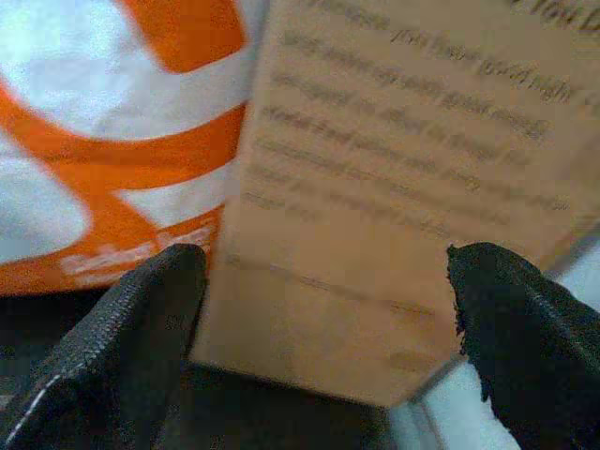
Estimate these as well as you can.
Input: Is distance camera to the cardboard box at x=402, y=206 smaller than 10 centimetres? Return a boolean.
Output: False
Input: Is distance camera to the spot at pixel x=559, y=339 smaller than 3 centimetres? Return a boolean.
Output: False
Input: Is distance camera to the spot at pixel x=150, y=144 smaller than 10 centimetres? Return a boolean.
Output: False
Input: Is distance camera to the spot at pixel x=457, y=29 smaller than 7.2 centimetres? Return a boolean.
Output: False
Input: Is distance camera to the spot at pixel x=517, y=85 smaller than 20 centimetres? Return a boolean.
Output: True
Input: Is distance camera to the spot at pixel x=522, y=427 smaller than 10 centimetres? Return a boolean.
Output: True
